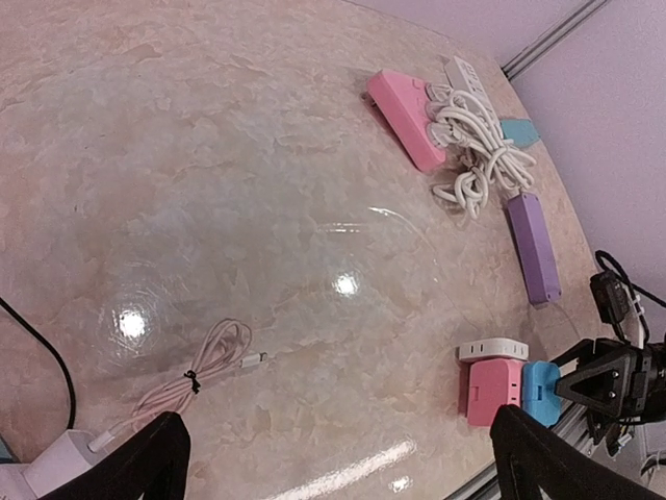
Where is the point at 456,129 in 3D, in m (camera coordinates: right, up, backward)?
(0.147, 0.146, -0.411)

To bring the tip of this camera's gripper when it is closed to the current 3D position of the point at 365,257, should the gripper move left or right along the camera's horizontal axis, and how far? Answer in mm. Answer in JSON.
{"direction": "right", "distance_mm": 29}

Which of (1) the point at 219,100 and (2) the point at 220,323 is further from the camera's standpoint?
(1) the point at 219,100

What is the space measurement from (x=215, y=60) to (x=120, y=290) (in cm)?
26.4

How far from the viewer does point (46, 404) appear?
181 mm

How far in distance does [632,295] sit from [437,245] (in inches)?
8.96

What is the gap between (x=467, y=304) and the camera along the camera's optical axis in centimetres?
39.8

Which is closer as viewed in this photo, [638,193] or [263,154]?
[263,154]

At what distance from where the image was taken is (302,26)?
0.445 meters

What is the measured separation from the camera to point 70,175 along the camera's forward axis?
0.242 meters

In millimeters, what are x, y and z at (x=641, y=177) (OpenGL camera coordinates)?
(654, 156, -580)

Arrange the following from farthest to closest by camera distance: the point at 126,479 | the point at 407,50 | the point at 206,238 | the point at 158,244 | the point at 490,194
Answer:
the point at 407,50 > the point at 490,194 > the point at 206,238 > the point at 158,244 > the point at 126,479

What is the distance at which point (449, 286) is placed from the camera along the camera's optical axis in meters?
0.393

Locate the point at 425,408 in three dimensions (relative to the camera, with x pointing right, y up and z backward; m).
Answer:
(0.087, -0.151, -0.323)

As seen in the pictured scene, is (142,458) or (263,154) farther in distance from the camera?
(263,154)

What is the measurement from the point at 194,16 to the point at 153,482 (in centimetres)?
46.6

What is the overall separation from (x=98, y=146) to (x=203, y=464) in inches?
10.51

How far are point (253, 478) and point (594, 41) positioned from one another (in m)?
1.007

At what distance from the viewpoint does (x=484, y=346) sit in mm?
327

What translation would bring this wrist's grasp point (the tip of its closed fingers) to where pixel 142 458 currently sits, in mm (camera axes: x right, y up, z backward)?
(-46, 2, 26)

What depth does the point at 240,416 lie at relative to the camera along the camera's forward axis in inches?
9.72

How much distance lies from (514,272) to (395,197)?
0.695 feet

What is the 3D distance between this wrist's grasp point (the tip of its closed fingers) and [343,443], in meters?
0.210

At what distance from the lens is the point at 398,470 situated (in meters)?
0.286

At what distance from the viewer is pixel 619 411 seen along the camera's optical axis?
0.850ft

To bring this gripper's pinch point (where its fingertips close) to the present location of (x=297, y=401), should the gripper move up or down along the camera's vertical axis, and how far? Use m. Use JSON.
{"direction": "down", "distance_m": 0.067}

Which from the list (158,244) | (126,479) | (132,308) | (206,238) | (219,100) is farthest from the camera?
(219,100)
